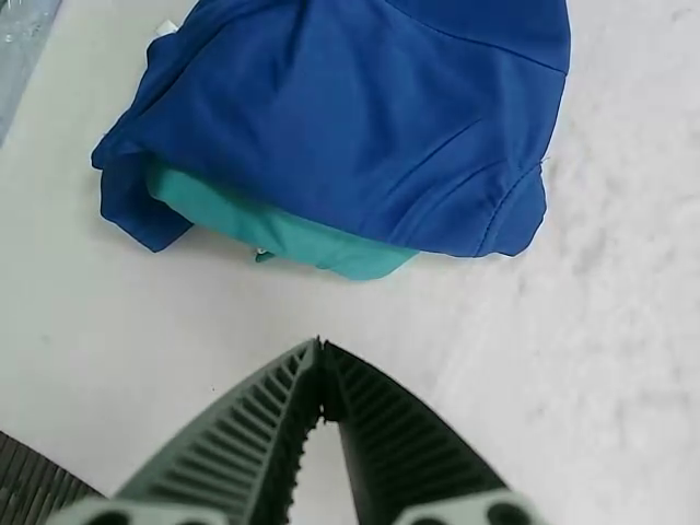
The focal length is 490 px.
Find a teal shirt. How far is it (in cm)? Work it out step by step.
Position in the image: (296, 234)
Edges: (147, 189), (389, 273)
Apparent size = sqrt((389 - 147)**2 + (273 - 189)**2) = 256 px
Actual size ~ 13.8 cm
Distance from the camera = focal length * actual size / apparent size = 490 * 13.8 / 256 = 26.4 cm
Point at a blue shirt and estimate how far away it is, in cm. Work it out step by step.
Position in the image: (350, 121)
Edges: (112, 128), (552, 128)
Apparent size = 552 - 112 = 440 px
Actual size ~ 22.8 cm
Distance from the camera = focal length * actual size / apparent size = 490 * 22.8 / 440 = 25.4 cm
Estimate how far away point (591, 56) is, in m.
0.281
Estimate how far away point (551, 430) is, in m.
0.266
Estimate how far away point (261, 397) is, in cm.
10.4
